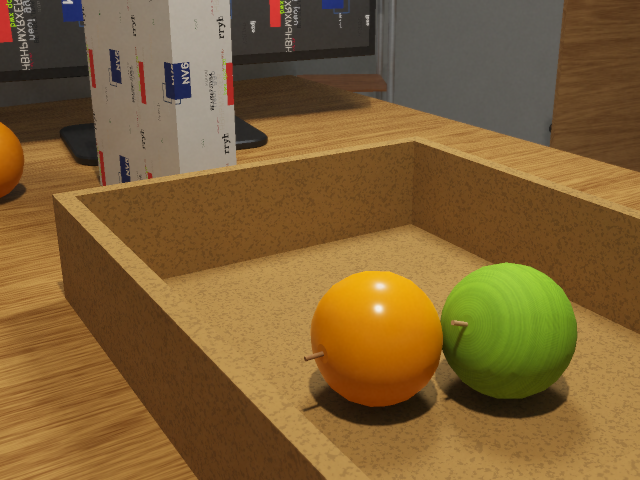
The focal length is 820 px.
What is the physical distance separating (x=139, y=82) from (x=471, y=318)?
404 mm

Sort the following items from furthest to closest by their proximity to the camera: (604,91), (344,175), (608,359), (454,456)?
(604,91) → (344,175) → (608,359) → (454,456)

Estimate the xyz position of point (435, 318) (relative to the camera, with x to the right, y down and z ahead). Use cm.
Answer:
(5.8, 4.0, 41.5)

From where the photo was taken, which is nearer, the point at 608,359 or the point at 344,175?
the point at 608,359

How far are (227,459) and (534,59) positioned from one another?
3.462 metres

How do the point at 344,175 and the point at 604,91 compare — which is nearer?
the point at 344,175

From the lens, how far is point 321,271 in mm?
602

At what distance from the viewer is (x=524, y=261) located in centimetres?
58.5

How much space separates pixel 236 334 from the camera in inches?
20.08

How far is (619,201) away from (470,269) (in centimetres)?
23.4

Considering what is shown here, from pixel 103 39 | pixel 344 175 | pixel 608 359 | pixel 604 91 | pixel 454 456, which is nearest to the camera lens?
pixel 454 456

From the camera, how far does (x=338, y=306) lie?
1.340ft

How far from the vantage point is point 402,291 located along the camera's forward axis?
40.9 centimetres

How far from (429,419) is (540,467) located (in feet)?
0.202

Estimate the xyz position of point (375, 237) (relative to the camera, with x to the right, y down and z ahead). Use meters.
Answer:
(0.045, -0.002, 0.666)

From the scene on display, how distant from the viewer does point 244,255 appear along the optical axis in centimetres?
61.9

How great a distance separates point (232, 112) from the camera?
696 mm

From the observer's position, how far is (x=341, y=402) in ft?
1.434

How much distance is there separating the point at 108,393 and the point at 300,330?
125 millimetres

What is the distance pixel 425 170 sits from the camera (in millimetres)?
664

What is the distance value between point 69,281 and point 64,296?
3.0 cm

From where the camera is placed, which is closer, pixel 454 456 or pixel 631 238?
pixel 454 456

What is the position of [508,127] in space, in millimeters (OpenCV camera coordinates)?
(854, -509, 3726)
